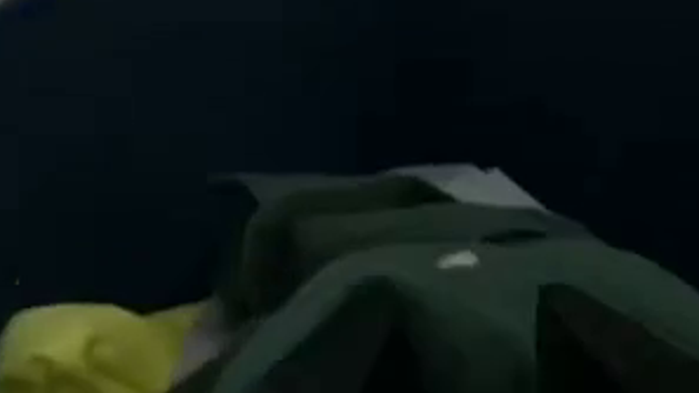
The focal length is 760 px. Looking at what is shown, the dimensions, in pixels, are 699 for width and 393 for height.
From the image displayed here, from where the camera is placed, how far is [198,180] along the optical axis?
0.371 metres

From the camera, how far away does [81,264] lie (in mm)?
326

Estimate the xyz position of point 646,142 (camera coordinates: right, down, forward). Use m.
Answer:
(0.156, -0.028, 0.390)

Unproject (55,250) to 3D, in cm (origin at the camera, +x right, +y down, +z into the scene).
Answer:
(-11.7, 2.2, 31.4)

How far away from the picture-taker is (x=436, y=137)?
475mm

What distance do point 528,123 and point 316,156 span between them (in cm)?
12.3

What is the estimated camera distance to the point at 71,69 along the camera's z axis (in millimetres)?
296

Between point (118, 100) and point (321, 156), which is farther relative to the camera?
point (321, 156)

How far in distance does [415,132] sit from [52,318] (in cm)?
25.6

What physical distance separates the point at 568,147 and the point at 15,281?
28.5 cm

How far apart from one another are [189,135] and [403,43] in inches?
5.75

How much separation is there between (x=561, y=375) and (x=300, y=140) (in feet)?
1.114

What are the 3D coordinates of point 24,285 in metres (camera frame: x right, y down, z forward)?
(-0.125, 0.035, 0.304)

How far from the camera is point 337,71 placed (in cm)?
42.2

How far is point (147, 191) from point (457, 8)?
0.623 feet

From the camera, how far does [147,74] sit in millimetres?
324

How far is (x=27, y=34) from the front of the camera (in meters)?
0.277

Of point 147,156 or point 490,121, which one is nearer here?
point 147,156

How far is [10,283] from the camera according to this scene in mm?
298

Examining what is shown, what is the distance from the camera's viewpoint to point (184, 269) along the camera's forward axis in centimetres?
38.1
